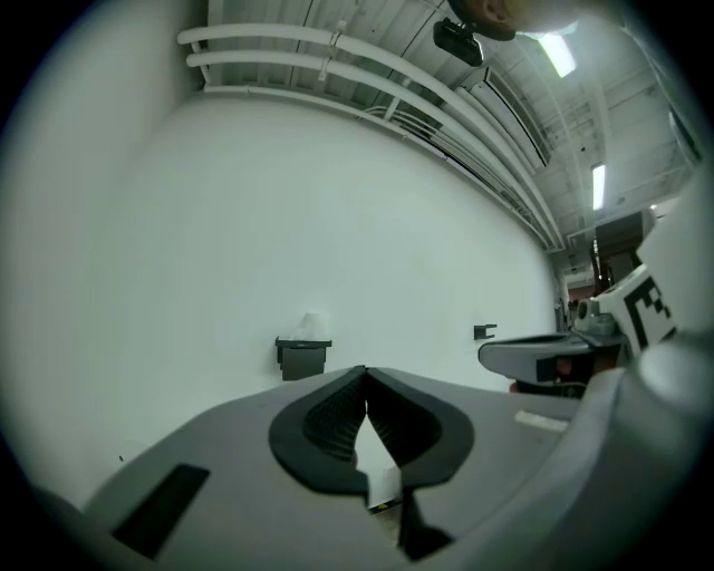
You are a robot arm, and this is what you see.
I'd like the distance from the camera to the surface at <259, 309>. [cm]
53.1 cm
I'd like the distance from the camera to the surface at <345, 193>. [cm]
75.0 cm
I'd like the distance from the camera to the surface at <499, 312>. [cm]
113.0 cm
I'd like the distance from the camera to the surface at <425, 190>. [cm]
100.8 cm
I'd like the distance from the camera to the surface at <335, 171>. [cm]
75.4 cm
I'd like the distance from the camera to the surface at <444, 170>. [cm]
118.7 cm
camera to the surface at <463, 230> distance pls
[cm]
109.5 cm
